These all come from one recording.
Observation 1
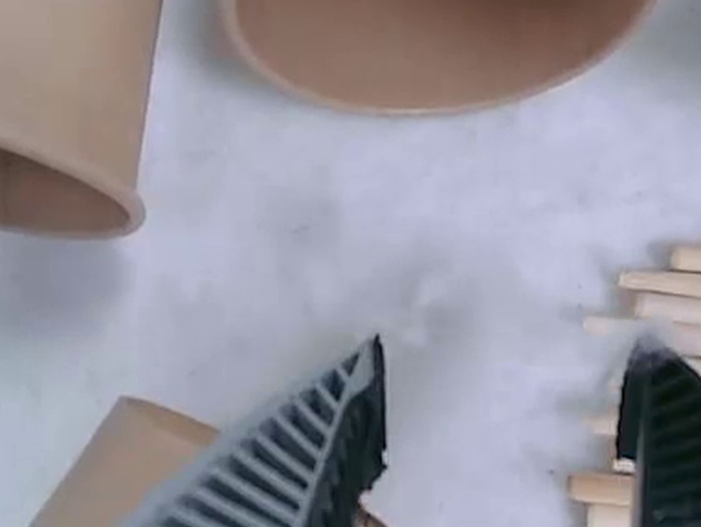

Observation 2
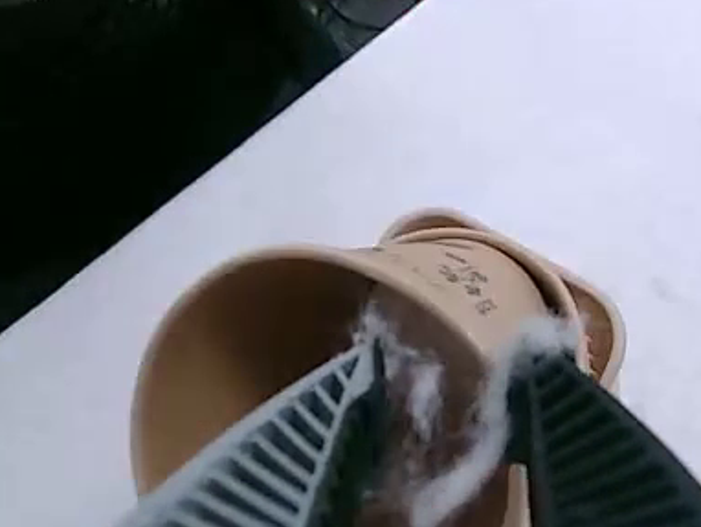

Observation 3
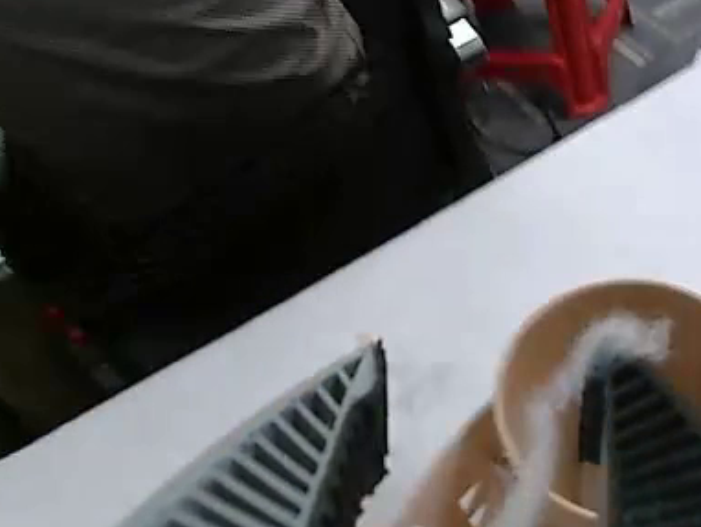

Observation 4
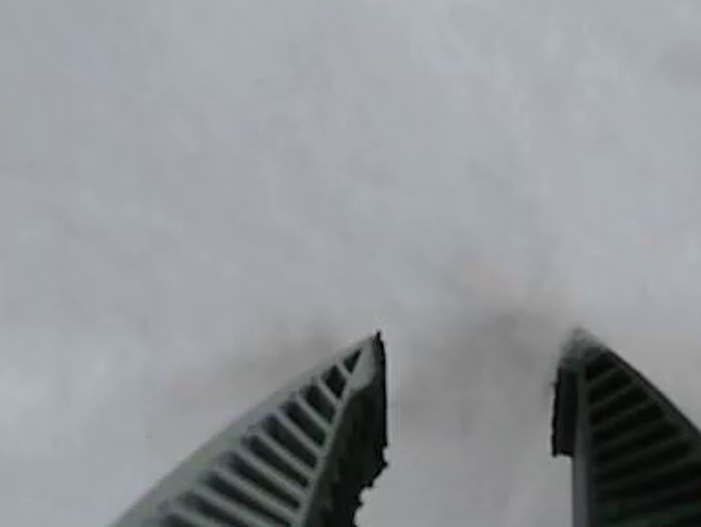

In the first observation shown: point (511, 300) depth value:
156 millimeters
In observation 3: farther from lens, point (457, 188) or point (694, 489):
point (457, 188)
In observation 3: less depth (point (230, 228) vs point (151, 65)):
point (151, 65)
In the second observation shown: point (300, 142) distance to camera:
404 millimeters
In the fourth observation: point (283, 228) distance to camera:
109 millimeters
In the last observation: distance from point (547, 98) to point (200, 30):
44 millimeters
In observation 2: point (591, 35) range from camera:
378 millimeters
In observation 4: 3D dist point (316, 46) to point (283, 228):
24 millimeters
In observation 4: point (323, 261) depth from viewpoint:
110 millimeters
